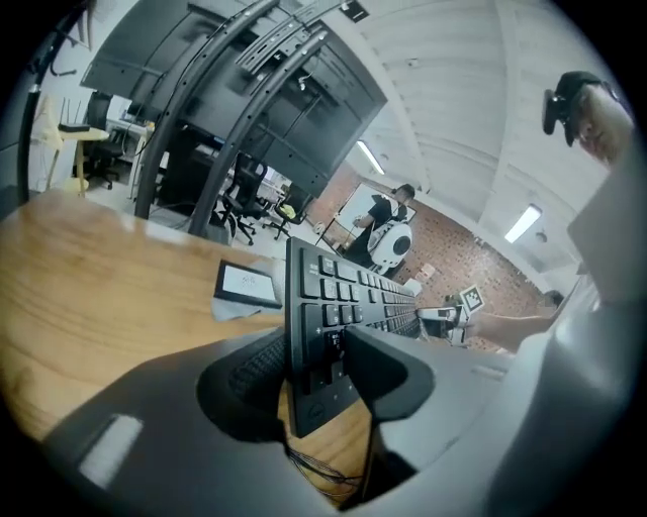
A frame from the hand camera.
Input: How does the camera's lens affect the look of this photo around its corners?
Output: The wide fisheye-style lens leaves the corners dark and makes the scene look curved.
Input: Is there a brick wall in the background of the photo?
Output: Yes, a reddish-brown brick wall is visible in the background.
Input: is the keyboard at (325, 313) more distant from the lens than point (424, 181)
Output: No
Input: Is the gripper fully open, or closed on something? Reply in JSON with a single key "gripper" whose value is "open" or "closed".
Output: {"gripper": "closed"}
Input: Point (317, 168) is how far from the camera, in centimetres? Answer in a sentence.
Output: The camera is separated from point (317, 168) by 62.3 cm.
